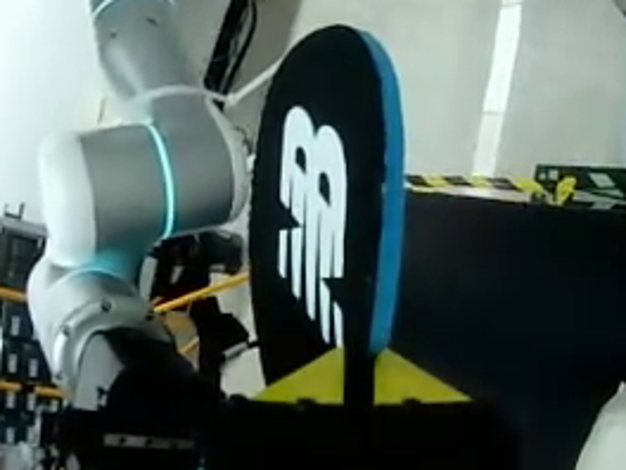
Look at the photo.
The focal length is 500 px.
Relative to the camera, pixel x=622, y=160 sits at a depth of 104.2 centimeters.
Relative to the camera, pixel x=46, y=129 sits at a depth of 258.9 centimeters.
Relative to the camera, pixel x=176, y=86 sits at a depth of 39.2 centimeters.
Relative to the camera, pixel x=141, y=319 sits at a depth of 32.8 centimeters.
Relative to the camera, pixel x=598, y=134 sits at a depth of 111.9 centimeters.
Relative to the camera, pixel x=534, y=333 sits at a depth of 43.3 centimeters.
